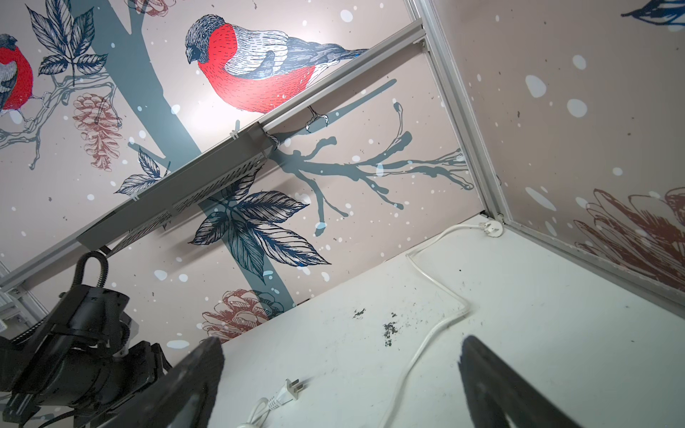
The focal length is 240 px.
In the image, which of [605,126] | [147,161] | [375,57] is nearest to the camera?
[605,126]

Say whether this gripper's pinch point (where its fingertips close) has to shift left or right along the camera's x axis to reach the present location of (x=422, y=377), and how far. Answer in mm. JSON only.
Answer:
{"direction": "right", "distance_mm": 104}

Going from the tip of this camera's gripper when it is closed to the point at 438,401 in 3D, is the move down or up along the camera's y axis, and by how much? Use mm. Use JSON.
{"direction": "down", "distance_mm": 154}

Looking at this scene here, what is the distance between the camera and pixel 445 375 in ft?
0.97

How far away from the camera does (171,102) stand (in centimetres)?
57.2

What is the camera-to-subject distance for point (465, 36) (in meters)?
0.42

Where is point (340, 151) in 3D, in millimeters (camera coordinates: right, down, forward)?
(-2, -135, 591)

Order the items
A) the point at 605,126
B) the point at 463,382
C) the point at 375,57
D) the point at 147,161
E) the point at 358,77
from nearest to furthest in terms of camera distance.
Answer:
the point at 463,382, the point at 605,126, the point at 375,57, the point at 358,77, the point at 147,161

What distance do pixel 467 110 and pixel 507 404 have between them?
568mm

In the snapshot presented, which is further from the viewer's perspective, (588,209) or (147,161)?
(147,161)

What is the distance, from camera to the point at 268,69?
0.55 meters

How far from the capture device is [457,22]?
422 mm

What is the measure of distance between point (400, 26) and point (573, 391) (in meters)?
0.62

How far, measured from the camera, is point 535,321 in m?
0.29

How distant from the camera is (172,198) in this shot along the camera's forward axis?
45.0cm

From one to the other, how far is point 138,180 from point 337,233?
1.709 ft

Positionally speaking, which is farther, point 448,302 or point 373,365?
point 448,302

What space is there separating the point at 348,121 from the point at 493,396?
1.839 ft

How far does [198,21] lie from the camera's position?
0.54m

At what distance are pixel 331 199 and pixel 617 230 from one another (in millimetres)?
497

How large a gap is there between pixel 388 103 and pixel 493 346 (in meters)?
0.48

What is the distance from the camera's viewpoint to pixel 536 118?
35.4 cm

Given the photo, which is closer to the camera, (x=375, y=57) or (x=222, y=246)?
(x=375, y=57)

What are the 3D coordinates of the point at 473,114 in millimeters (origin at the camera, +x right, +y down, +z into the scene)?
(285, -193, 518)

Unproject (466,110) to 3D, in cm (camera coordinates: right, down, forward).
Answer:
(27.2, -20.4, 52.4)

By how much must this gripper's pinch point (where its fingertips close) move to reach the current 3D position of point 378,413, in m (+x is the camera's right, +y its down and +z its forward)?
(0.047, 0.184, 0.201)

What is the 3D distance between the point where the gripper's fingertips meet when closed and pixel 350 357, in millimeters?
348
